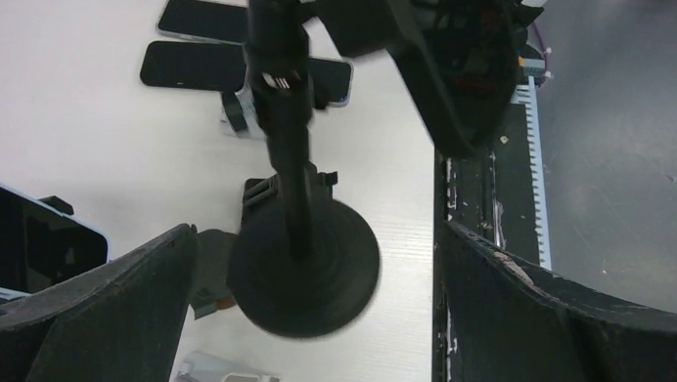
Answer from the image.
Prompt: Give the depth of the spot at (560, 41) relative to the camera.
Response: Depth: 0.653 m.

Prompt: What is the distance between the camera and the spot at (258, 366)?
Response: Depth: 0.478 m.

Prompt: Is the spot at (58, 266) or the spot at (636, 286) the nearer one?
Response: I'd say the spot at (58, 266).

